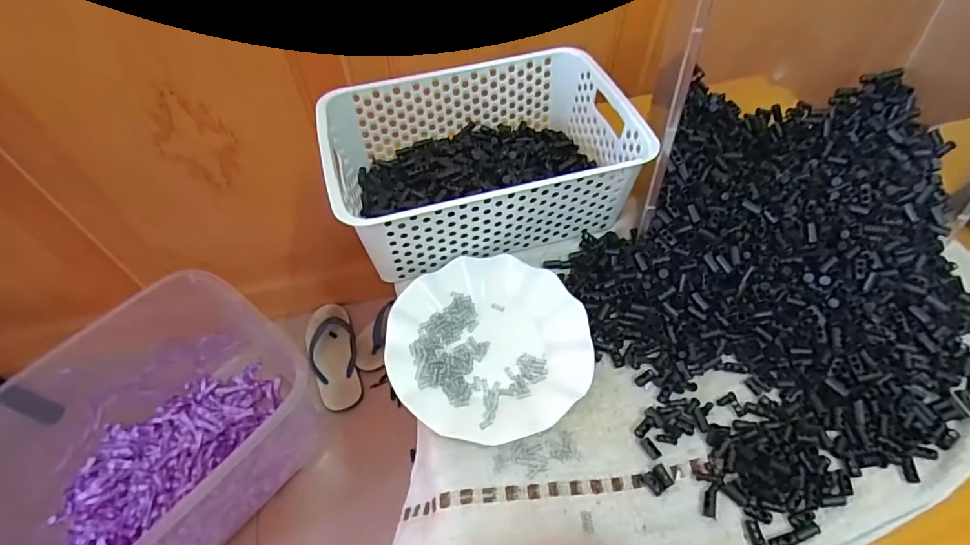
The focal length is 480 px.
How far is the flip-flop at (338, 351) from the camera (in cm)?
98.7
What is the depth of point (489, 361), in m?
0.44
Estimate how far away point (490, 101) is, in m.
0.47
